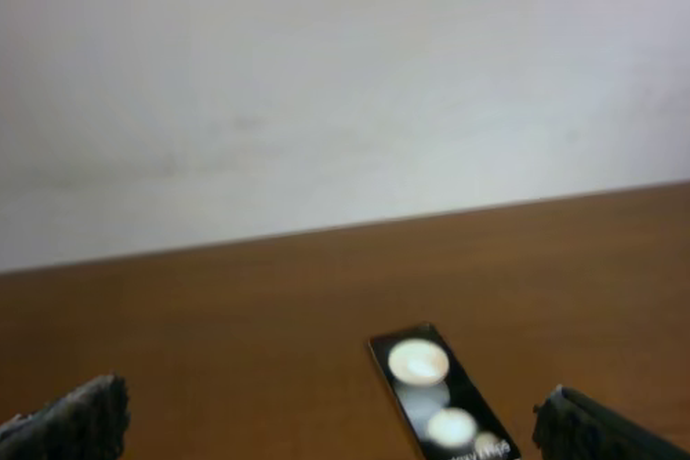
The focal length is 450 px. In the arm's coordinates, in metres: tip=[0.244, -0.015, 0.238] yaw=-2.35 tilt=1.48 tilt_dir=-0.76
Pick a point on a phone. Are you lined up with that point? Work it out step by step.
Phone: pixel (465, 441)
Spot straight below the gripper: below the image
Offset right in the image ≈ 0.072 m
Offset up in the image ≈ 0.160 m
Image right, in the arm's axes = (cos(yaw), sin(yaw)) = (cos(-2.35), sin(-2.35)) = (-0.703, -0.711)
Image up, in the arm's axes = (-sin(yaw), cos(yaw)) = (0.711, -0.703)
Move = offset right × image right + offset up × image up = 0.072 × (-0.703, -0.711) + 0.160 × (0.711, -0.703) = (0.063, -0.164) m
Target = tip + move = (0.244, -0.015) + (0.063, -0.164) = (0.307, -0.179) m
Distance to move = √(0.063² + (-0.164)²) = 0.176 m
Lined up (within 0.02 m)? 0.176 ≥ 0.02, so no
